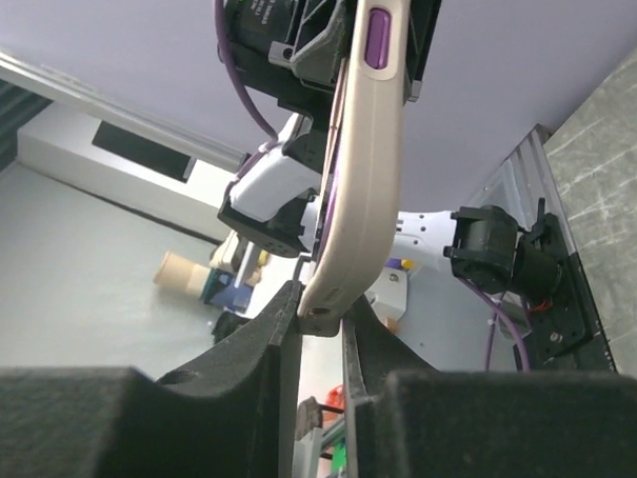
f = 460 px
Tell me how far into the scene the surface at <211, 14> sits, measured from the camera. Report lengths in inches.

27

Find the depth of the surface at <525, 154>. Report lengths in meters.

0.73

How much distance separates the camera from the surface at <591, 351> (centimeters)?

47

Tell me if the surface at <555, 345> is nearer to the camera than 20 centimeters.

No.

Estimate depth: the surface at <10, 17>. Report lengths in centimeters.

74

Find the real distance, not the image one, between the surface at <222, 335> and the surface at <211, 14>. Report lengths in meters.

2.40

